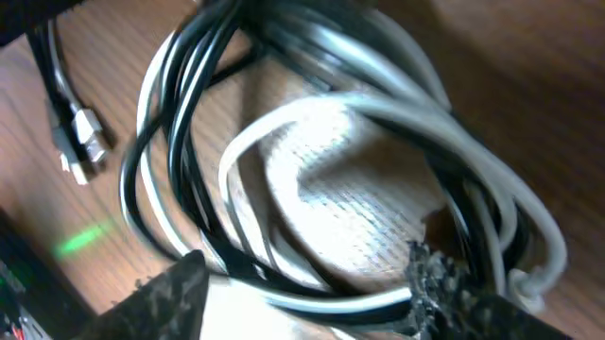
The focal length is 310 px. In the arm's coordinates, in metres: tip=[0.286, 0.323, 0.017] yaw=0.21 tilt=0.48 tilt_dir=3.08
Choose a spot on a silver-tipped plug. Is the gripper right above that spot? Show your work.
Silver-tipped plug: at (92, 148)
Going straight down, the gripper lands at: (328, 243)
Error right in the picture: about -0.142 m
Error up in the picture: about 0.021 m
Picture right, in the arm's axes = (cos(yaw), sin(yaw)) = (cos(0.21), sin(0.21)) = (0.978, 0.208)
Picture up, in the arm's axes = (-sin(yaw), cos(yaw)) = (-0.208, 0.978)
Move = error right * picture right + error up * picture up = -0.142 * (0.978, 0.208) + 0.021 * (-0.208, 0.978) = (-0.143, -0.009) m
New position = tip + move = (0.286, 0.323) + (-0.143, -0.009) = (0.143, 0.314) m
Length of the move = sqrt((-0.143)^2 + (-0.009)^2) = 0.143 m
Lined up (within 0.02 m)? 0.143 >= 0.02, so no
